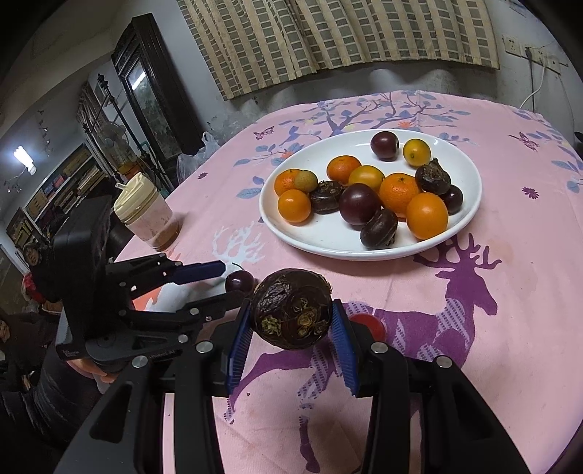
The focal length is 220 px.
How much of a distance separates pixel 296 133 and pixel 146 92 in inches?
60.28

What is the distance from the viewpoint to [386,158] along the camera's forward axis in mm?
272

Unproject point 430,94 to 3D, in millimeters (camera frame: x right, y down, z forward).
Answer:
(351, -391, 390)

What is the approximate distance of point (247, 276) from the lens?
20.7 centimetres

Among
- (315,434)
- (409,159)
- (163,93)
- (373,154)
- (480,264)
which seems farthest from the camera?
(163,93)

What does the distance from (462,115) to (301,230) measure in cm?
45.0

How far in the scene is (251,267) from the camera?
23.8 centimetres

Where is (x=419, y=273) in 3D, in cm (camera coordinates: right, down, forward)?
(10.4, 2.0, 16.4)

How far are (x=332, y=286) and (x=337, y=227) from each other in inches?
2.54

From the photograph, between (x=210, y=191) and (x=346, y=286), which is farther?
(x=210, y=191)

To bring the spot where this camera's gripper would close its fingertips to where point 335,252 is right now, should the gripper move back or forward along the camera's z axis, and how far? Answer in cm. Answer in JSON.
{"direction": "forward", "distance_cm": 3.3}

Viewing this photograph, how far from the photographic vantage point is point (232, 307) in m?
0.18

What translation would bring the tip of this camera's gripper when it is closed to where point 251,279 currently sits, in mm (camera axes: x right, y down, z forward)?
(-40, -7, 78)

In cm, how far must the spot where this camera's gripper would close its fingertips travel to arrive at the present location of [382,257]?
7.1

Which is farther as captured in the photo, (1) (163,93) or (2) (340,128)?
(1) (163,93)

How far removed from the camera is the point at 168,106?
1120 mm

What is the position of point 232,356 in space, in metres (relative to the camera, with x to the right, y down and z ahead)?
(-0.023, 0.040, 0.075)

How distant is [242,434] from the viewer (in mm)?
123

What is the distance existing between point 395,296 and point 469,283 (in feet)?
0.22

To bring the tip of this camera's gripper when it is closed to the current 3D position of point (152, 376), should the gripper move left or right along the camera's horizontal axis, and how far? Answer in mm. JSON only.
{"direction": "left", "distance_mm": 51}

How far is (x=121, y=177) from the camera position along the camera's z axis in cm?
236.2

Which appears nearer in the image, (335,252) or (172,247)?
(335,252)

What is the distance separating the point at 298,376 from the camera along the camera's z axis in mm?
147

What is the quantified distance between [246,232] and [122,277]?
161 millimetres

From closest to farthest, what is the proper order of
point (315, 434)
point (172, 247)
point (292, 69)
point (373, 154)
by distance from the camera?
point (315, 434) → point (373, 154) → point (172, 247) → point (292, 69)

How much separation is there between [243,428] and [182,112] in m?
1.70

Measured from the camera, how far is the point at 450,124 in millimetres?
299
